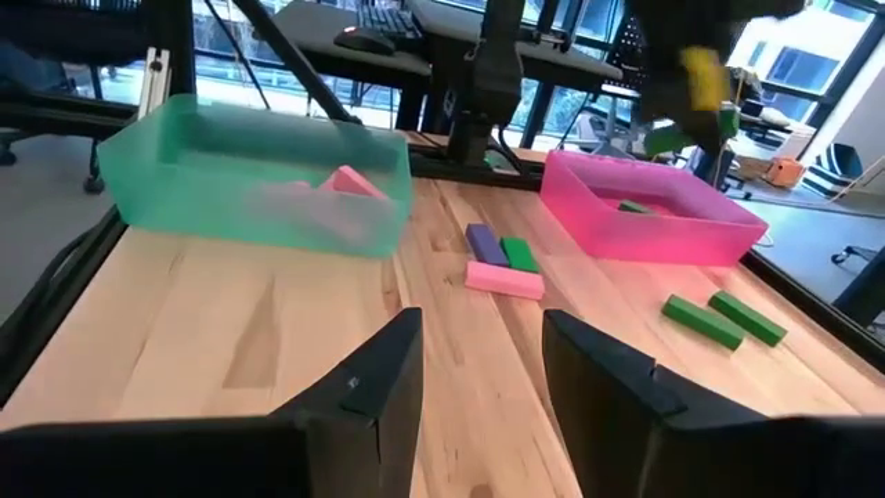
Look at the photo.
The pink block located at <492, 278> or the green block located at <705, 323>: which is closer to the fingertips of the gripper?

The pink block

Vertical direction only, in the image: which way is the green block located at <705, 323> from the purple block located at <480, 237>, up or down?

Down

After the gripper moves 58 cm in its pointing direction, are the fingertips beyond the point level with the purple block located at <480, 237>? Return a boolean.

True

